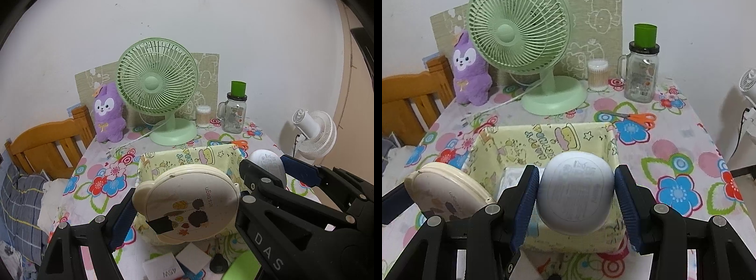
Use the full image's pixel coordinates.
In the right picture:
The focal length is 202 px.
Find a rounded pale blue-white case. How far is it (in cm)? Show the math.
Pixel: (576, 195)
Edge pixels: (539, 184), (611, 202)
Size in pixels = √((611 - 539)² + (202 - 184)²) = 74 px
True size ≈ 4.2 cm
Depth = focal length · true size / size in pixels = 202 · 4.2 / 74 = 11.5 cm
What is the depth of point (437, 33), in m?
0.501
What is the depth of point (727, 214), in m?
0.226
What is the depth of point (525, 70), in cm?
39.4
